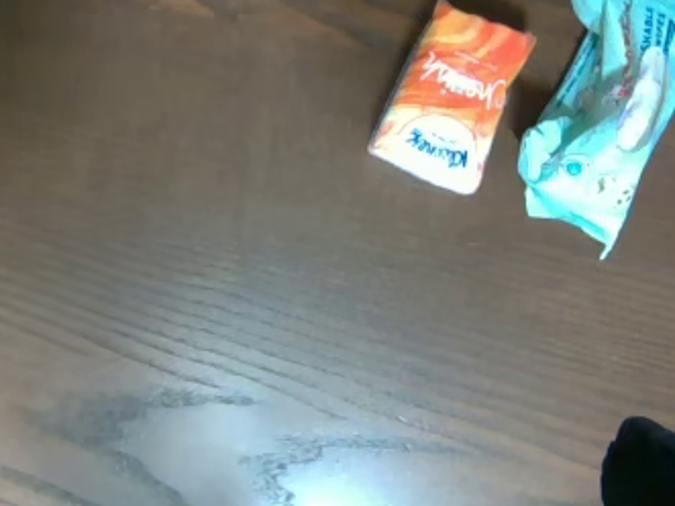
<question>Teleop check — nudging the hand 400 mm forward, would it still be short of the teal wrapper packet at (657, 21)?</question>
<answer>No.</answer>
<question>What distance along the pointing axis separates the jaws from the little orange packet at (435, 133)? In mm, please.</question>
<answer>203</answer>
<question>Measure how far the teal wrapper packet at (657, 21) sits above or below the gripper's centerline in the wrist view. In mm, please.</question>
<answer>26 up</answer>
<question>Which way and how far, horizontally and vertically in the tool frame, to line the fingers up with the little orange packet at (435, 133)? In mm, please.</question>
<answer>65 right; 20 down</answer>
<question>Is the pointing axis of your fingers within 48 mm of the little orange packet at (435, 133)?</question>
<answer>No.</answer>
